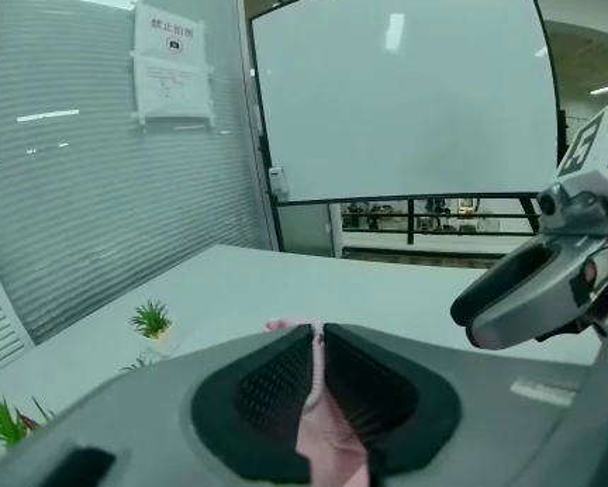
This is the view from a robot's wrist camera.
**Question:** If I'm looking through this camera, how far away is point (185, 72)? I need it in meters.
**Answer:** 0.605

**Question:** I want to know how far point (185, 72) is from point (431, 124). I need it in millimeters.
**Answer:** 944

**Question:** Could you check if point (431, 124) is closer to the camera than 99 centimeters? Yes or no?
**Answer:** Yes.

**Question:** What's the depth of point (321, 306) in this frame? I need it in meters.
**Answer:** 0.387

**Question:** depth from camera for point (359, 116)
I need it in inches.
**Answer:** 26.9

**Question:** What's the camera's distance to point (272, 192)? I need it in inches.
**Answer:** 35.0

